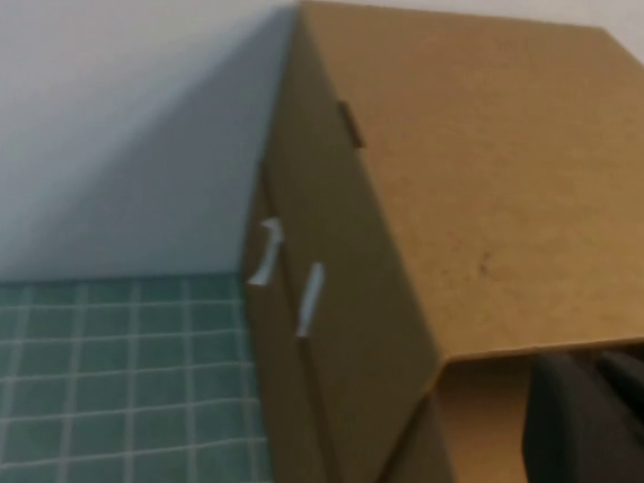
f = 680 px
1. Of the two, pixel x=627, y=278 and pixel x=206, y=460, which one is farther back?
pixel x=206, y=460
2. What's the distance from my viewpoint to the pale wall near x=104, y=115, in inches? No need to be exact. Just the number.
20
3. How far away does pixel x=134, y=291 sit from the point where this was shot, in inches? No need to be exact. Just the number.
26
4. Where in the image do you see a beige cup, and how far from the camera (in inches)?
Beige cup not visible
